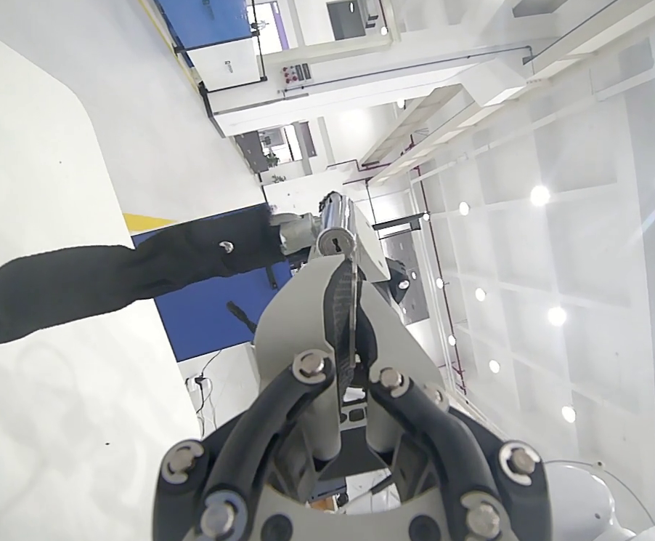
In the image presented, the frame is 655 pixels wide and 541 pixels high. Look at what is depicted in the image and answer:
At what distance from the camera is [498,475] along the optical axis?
0.07 m

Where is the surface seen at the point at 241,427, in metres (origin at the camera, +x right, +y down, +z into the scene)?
(-0.019, 0.034, 0.075)

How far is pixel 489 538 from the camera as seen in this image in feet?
0.17

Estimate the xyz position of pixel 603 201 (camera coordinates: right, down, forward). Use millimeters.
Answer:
(2517, -645, 2948)

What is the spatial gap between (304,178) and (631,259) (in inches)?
190.07

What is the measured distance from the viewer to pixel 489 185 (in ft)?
14.63

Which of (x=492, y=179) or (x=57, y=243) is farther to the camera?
(x=492, y=179)

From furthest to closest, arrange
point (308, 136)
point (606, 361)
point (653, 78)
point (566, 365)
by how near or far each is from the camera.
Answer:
point (308, 136)
point (566, 365)
point (606, 361)
point (653, 78)

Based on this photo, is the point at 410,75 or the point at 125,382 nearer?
the point at 125,382

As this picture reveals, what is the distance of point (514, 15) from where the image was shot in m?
3.30

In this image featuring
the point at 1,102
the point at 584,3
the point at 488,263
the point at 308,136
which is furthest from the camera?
the point at 308,136

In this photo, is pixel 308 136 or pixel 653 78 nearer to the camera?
pixel 653 78

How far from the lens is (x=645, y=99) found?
8.012ft

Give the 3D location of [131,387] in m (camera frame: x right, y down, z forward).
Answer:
(-0.249, 0.147, 0.446)

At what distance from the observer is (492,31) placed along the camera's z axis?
3390 millimetres

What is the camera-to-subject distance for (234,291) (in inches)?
42.23

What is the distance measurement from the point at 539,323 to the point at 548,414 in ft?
4.10

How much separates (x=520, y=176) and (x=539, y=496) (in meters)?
4.58

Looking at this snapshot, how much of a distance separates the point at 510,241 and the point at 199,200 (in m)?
3.67

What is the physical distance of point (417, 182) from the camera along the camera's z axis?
20.465 ft

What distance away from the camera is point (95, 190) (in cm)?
52.4

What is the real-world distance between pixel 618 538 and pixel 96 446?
576mm

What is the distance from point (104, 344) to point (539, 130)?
4.27 meters
